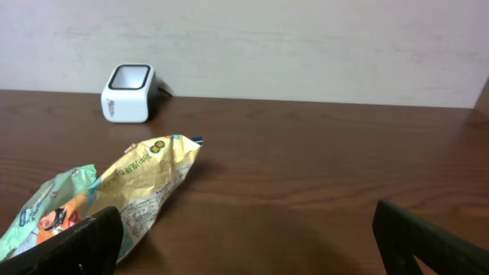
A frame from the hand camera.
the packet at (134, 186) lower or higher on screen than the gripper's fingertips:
higher
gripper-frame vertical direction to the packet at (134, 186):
down
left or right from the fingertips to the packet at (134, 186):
left
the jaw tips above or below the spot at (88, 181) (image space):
below
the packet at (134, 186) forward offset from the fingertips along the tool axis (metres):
0.141
